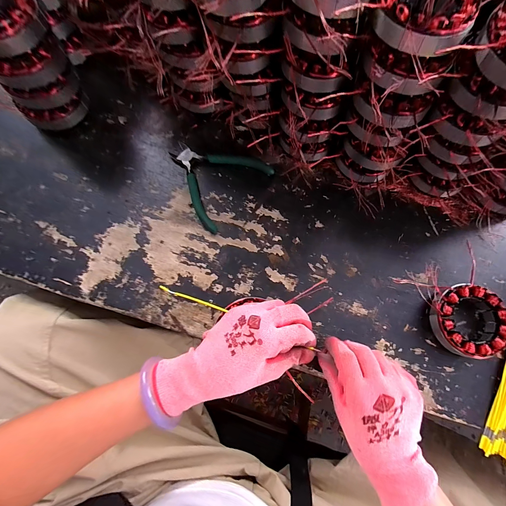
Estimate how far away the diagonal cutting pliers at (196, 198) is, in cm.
37.3
